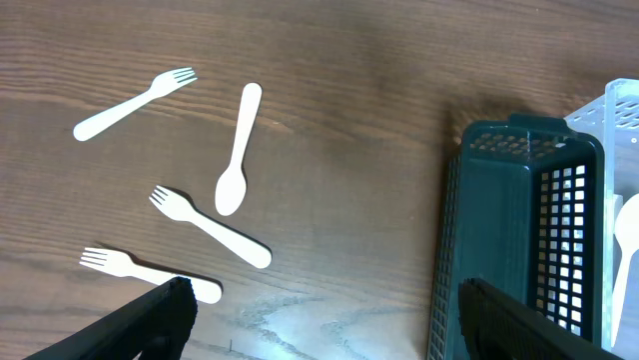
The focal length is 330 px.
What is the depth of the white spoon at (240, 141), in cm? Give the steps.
Physical size ≈ 16.2 cm
Edge pixels: (226, 215), (252, 83)
Size in pixels = √((252 - 226)² + (215 - 83)²) = 135 px
Depth = focal length · physical size / size in pixels = 330 · 16.2 / 135 = 39.6 cm
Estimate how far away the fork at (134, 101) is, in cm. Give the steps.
Physical size ≈ 16.3 cm
Edge pixels: (74, 135), (191, 69)
Size in pixels = √((191 - 74)² + (135 - 69)²) = 134 px
Depth = focal length · physical size / size in pixels = 330 · 16.3 / 134 = 40.1 cm
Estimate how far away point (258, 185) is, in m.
0.379
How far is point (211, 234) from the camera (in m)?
0.372
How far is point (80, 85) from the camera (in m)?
0.399
